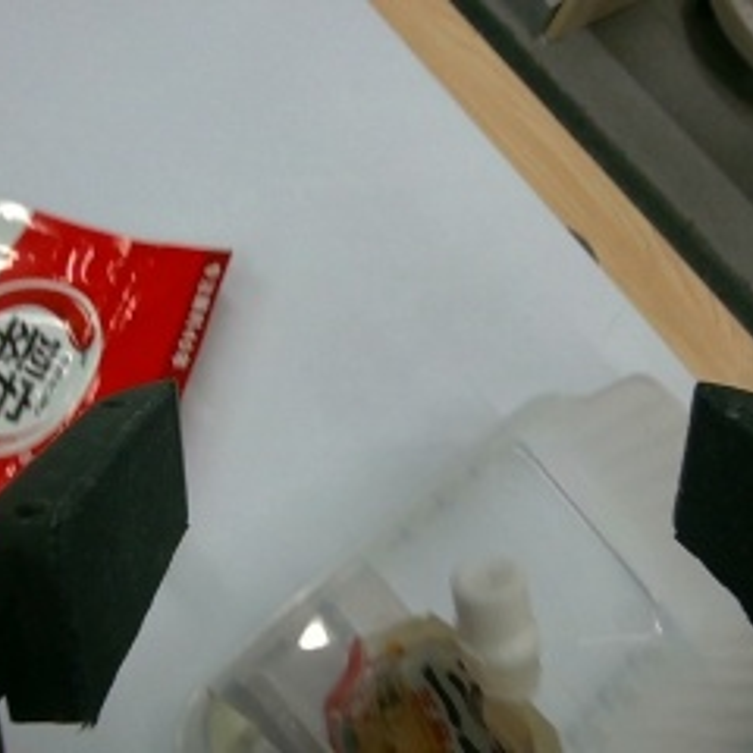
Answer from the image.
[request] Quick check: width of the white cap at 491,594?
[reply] 1.6 centimetres.
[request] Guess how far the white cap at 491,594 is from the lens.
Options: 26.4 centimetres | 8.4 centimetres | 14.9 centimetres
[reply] 14.9 centimetres
